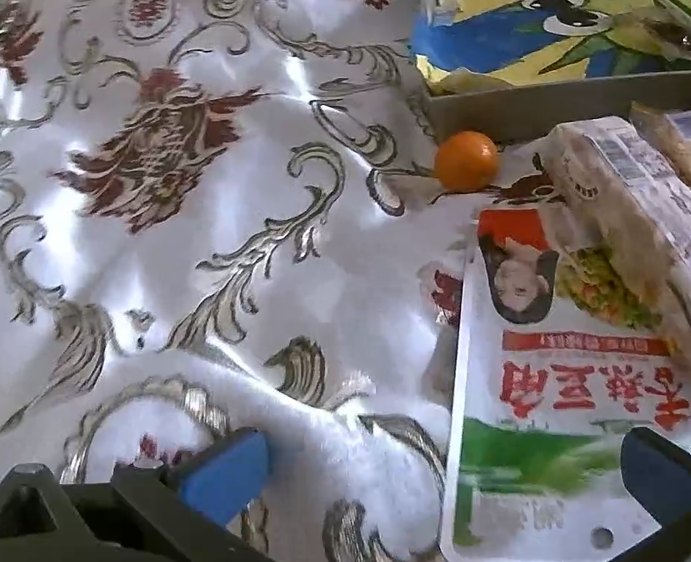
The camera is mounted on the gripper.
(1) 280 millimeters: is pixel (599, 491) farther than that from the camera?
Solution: no
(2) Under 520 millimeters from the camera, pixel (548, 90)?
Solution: yes
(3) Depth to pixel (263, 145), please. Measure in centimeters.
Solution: 30.6 centimeters
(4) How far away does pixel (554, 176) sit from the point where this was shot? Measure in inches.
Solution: 9.0 inches
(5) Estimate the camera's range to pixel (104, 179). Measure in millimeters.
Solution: 341 millimeters
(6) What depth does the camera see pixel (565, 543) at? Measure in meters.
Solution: 0.143 meters
